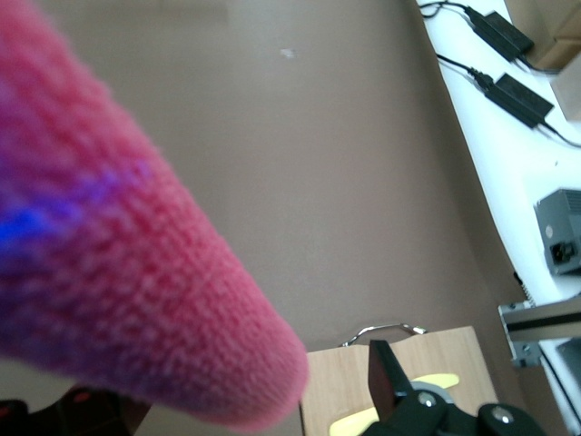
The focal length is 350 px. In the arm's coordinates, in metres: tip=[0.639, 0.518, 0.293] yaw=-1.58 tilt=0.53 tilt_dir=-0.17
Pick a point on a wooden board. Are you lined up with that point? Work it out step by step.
Wooden board: pixel (338, 392)
Going straight down, the gripper lands at: (269, 347)
Error right in the picture: about 0.089 m
Error up in the picture: about -0.036 m
Picture right, in the arm's axes = (cos(yaw), sin(yaw)) = (cos(-1.58), sin(-1.58)) = (-0.009, -1.000)
Picture up, in the arm's axes = (-sin(yaw), cos(yaw)) = (1.000, -0.009)
Move = error right * picture right + error up * picture up = 0.089 * (-0.009, -1.000) + (-0.036) * (1.000, -0.009) = (-0.037, -0.089) m
Goal = tip + move = (0.639, 0.518) + (-0.037, -0.089) = (0.602, 0.429) m
Length of the move = sqrt((-0.037)^2 + (-0.089)^2) = 0.096 m
Lined up (within 0.02 m)? 0.096 >= 0.02, so no
